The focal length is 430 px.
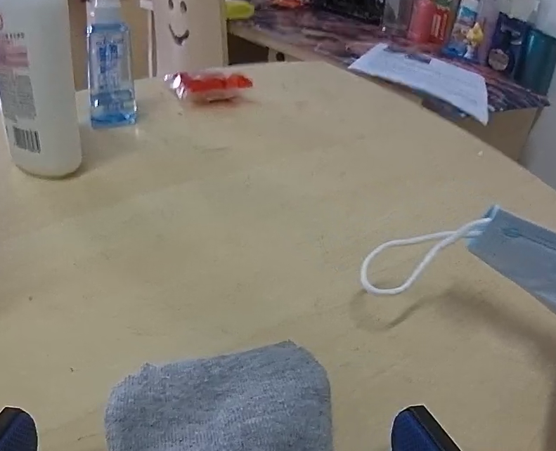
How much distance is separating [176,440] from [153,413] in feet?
0.037

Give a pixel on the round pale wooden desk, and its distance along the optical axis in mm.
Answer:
(210,232), 237 mm

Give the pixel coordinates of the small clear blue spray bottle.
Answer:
(112, 63)

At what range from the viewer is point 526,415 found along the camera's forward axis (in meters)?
0.166

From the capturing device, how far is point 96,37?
0.292 m

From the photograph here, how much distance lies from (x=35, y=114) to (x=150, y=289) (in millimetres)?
138

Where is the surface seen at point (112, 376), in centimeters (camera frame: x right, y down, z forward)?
(-6.4, 5.9, 15.4)

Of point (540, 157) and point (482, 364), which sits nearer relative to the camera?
point (482, 364)

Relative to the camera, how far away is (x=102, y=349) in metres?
0.163

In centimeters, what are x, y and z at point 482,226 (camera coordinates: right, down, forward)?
(8.7, -0.2, 17.0)

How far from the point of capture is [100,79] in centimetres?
31.0

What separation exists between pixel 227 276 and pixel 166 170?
11.0 centimetres

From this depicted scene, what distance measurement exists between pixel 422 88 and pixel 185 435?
0.569 meters

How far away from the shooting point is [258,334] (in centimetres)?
18.4

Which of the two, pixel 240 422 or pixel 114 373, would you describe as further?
pixel 114 373

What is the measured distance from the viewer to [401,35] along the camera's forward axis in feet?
3.056

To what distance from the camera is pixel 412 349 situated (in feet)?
0.623

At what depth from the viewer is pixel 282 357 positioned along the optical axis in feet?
0.481

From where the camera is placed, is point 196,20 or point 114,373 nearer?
point 114,373
